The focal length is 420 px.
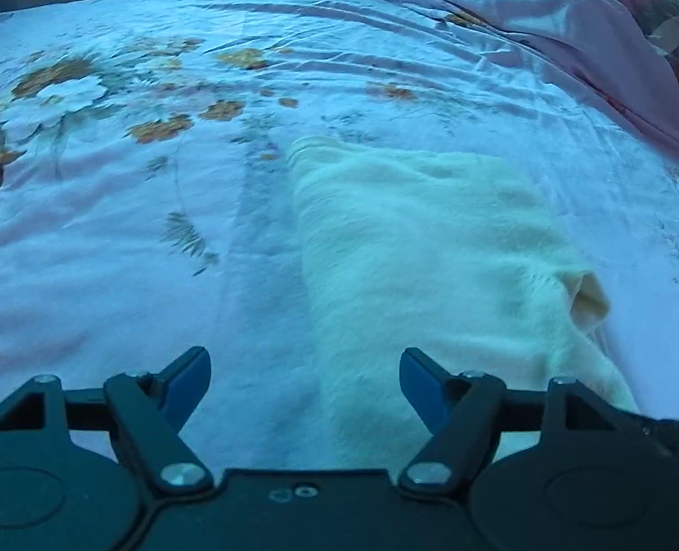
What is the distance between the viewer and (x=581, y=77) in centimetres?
59.8

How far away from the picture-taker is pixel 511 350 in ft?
0.629

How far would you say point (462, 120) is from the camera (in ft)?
1.389

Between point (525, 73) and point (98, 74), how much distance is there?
2.149 ft

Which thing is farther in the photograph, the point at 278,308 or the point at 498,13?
the point at 498,13

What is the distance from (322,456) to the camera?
0.602 ft

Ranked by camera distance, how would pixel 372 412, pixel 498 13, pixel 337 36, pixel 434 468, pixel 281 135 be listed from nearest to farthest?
1. pixel 434 468
2. pixel 372 412
3. pixel 281 135
4. pixel 337 36
5. pixel 498 13

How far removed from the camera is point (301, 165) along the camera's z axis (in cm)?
29.7

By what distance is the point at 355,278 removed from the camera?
221 mm

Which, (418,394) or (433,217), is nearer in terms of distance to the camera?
(418,394)

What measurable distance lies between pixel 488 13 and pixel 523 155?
1.537 feet

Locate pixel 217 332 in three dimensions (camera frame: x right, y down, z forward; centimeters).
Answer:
(-6.5, 3.2, 21.8)

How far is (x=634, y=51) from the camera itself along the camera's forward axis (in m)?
0.553

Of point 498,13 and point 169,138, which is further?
point 498,13

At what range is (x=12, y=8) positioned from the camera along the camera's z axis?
105.8cm

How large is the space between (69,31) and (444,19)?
74.6cm

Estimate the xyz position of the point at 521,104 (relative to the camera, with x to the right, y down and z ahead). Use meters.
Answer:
(0.249, -0.225, 0.492)

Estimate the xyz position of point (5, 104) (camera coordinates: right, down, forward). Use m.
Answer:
(-0.408, -0.208, 0.358)

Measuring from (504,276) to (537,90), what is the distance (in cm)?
48.4

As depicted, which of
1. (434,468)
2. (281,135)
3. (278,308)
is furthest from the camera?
(281,135)

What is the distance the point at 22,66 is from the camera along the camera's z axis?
0.442 metres

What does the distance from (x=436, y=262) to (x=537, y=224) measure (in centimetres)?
10.1

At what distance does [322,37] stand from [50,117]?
41.0 cm
